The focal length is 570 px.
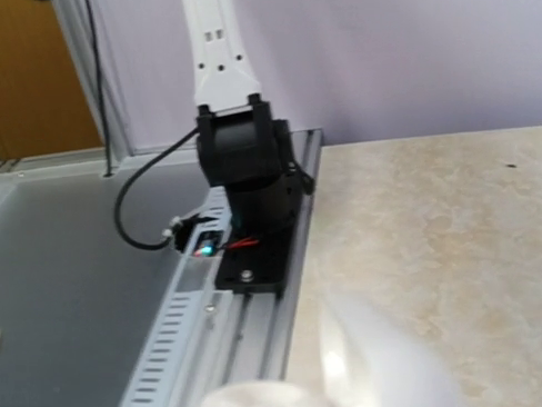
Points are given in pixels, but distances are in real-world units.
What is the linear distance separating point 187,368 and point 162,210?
0.857ft

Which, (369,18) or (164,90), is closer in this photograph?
(369,18)

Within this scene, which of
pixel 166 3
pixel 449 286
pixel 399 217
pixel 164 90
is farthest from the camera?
pixel 164 90

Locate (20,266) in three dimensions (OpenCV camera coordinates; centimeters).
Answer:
(-29.8, 7.4, 63.6)

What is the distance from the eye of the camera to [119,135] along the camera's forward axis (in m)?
0.803

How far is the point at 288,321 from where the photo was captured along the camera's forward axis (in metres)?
0.487

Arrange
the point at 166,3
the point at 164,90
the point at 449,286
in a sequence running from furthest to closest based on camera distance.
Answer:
the point at 164,90 → the point at 166,3 → the point at 449,286

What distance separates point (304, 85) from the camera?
0.741 metres

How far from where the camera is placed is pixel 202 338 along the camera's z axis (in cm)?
48.7

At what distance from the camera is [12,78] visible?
3.634 feet

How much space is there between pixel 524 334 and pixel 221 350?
9.77 inches

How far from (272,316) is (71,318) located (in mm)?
206

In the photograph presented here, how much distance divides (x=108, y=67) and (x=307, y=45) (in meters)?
0.279

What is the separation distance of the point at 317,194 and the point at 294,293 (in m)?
0.163

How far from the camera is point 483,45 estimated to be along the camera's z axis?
67.5cm

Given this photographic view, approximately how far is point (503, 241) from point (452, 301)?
0.093 m

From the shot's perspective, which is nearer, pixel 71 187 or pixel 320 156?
pixel 320 156

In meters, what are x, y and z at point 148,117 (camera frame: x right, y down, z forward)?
(-0.177, -0.125, 0.803)

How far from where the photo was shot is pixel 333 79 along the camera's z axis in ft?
2.399

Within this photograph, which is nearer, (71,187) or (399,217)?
(399,217)

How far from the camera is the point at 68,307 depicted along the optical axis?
0.556 meters

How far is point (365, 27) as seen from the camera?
2.248 ft

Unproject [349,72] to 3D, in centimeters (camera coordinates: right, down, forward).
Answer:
(10.2, -16.9, 72.3)
